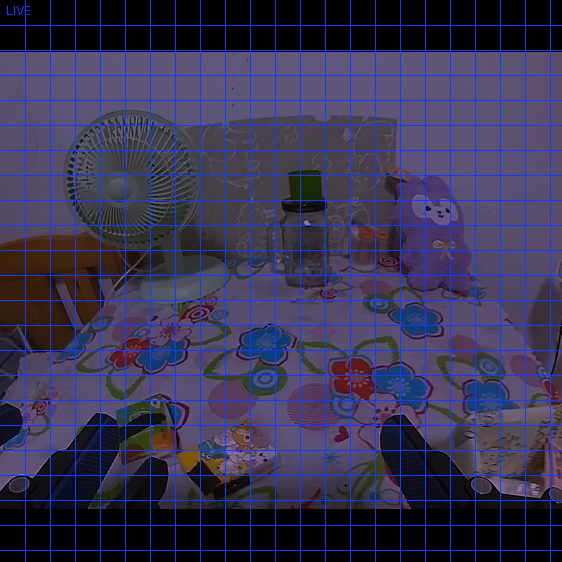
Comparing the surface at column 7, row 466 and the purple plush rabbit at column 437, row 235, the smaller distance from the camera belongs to the surface at column 7, row 466.
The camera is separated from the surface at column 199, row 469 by 210 mm.
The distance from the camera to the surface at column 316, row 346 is 381 mm.
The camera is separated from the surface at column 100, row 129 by 344 mm.
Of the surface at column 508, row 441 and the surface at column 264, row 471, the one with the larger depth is the surface at column 264, row 471.
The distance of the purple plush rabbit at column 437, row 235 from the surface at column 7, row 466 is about 682 mm.
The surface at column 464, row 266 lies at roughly 479 mm from the camera.
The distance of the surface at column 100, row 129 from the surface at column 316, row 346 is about 409 mm.
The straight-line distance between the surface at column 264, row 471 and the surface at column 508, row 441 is 191 mm.
